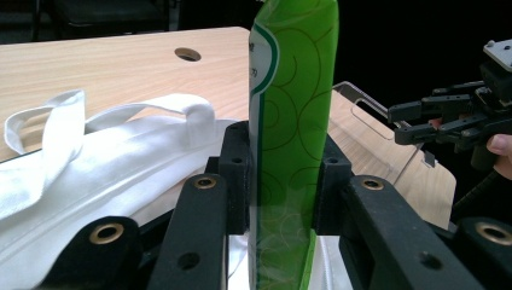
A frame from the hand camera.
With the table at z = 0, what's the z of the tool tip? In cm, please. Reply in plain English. I'd estimate 17.4 centimetres.
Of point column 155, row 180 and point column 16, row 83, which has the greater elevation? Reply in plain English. It's point column 155, row 180.
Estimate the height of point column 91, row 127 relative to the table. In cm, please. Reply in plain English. It's 7.6 centimetres up.
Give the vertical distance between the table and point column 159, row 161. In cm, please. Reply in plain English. Its height is 7.0 centimetres.
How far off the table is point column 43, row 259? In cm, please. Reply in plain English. It's 4.9 centimetres up.
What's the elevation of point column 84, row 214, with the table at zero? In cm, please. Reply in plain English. Its height is 5.5 centimetres.
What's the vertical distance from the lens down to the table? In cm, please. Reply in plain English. The camera is at 24.4 centimetres.
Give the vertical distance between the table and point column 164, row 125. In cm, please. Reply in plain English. Its height is 9.2 centimetres.
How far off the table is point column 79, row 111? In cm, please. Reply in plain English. Its height is 7.9 centimetres.
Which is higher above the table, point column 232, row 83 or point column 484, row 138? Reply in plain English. Point column 484, row 138 is higher.
